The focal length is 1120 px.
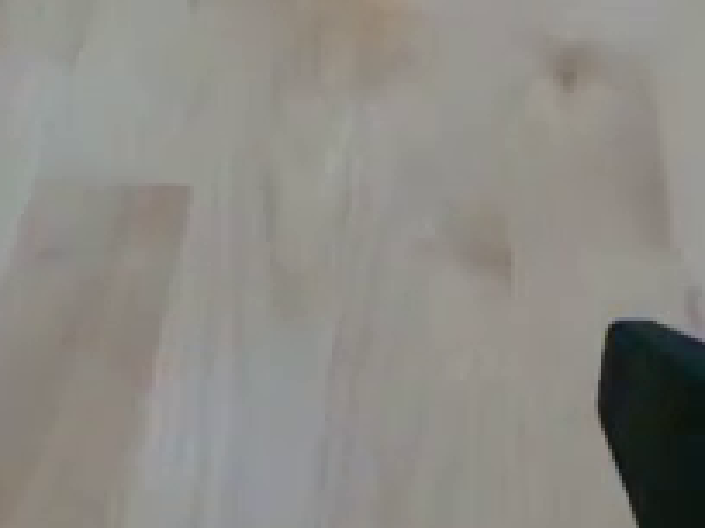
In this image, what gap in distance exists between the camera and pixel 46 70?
364 mm

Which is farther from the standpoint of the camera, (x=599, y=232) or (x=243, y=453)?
(x=599, y=232)

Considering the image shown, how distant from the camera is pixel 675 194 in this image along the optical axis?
0.347 meters

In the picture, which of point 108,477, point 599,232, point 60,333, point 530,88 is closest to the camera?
point 108,477

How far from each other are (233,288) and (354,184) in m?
0.053

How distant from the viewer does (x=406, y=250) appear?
1.073 feet

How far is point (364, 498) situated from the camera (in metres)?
0.278

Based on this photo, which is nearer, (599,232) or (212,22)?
(599,232)

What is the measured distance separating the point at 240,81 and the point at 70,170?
0.215ft

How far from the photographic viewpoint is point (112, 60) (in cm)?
36.8

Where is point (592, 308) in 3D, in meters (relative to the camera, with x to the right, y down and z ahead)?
(0.063, 0.011, 0.319)

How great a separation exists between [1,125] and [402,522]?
177 mm

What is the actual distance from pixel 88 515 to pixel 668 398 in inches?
7.77

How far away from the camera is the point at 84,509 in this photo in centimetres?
27.0

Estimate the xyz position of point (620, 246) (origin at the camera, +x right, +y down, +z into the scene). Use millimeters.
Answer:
(74, -6, 334)

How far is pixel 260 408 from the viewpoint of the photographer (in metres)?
0.292

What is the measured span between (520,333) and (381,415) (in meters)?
0.046

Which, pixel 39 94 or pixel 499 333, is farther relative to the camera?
pixel 39 94

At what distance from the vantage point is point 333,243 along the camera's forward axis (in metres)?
0.327

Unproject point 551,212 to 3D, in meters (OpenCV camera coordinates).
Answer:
(0.056, -0.016, 0.340)

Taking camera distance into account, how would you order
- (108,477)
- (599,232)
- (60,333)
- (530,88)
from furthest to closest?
(530,88) → (599,232) → (60,333) → (108,477)

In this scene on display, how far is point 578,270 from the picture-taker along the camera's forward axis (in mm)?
327

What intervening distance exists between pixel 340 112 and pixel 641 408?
0.263 meters
